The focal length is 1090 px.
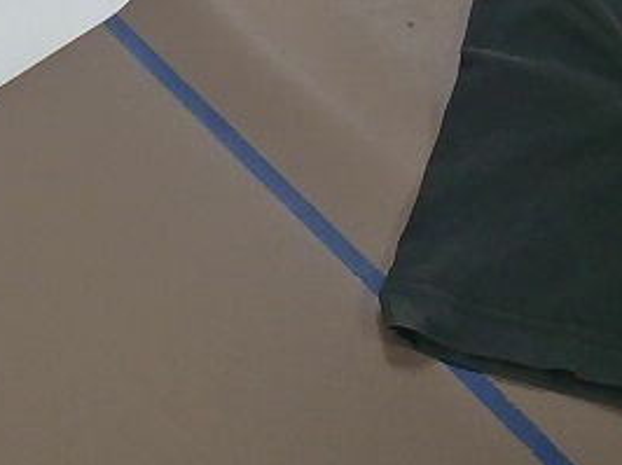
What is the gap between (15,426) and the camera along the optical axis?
1.582 feet

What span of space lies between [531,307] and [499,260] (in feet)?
0.090

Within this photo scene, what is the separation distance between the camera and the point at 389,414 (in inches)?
19.11

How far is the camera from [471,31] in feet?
1.939

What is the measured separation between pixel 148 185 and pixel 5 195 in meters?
0.073

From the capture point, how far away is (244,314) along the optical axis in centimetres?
50.9

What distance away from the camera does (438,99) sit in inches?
22.50

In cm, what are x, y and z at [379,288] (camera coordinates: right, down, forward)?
(3.2, 2.6, 51.7)

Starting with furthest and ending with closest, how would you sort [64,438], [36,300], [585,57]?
[585,57], [36,300], [64,438]

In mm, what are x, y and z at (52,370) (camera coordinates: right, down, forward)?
(-119, 64, 496)

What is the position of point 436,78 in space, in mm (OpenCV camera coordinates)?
(65, -81, 578)

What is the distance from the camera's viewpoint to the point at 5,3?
74.1 cm

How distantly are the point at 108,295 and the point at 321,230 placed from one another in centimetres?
10.8

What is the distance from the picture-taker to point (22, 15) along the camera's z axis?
73.6 cm

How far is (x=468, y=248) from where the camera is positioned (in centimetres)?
52.2

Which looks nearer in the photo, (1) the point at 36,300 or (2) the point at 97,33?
(1) the point at 36,300

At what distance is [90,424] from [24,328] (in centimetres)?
5.9

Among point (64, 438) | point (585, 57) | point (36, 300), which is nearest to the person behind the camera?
point (64, 438)

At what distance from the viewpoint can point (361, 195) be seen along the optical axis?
1.778 ft

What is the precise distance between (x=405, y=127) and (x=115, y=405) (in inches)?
8.05

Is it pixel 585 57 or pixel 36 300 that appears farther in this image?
pixel 585 57

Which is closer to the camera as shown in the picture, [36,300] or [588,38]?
[36,300]

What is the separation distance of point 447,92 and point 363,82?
4.4 centimetres
